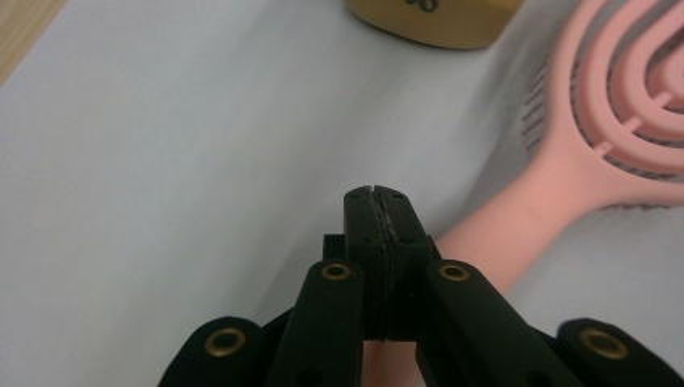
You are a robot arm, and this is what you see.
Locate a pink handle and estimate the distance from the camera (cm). (500, 234), 10cm
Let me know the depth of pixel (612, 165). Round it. 10cm
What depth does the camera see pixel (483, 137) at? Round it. 14cm
